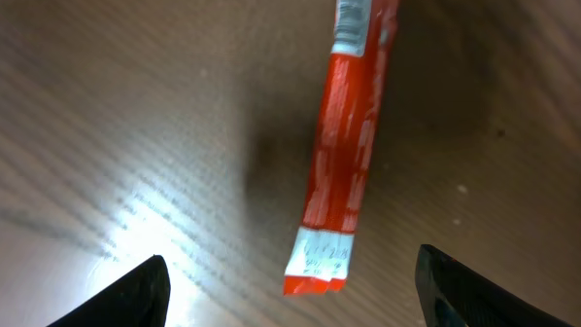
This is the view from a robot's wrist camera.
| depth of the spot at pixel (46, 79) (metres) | 0.140 |
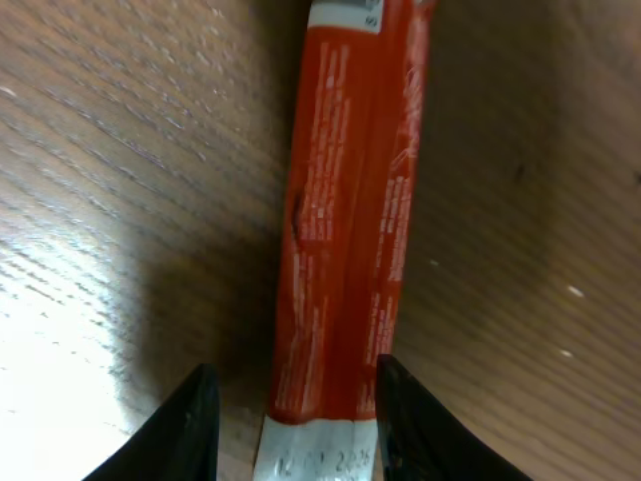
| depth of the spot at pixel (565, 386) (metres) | 0.128 |
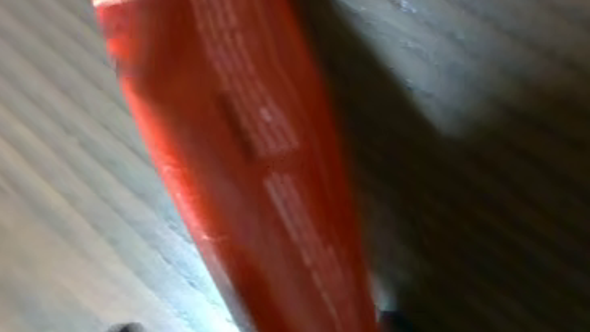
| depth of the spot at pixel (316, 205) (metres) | 0.078 |
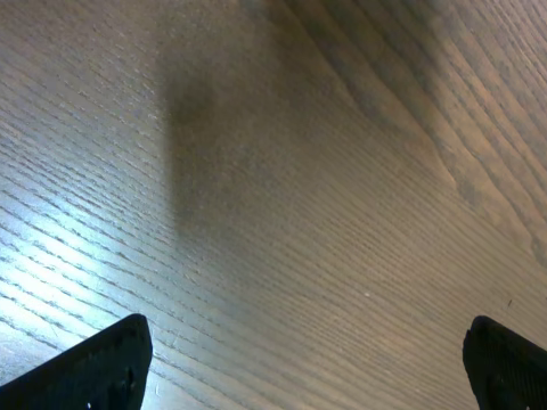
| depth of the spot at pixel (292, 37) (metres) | 0.182 |
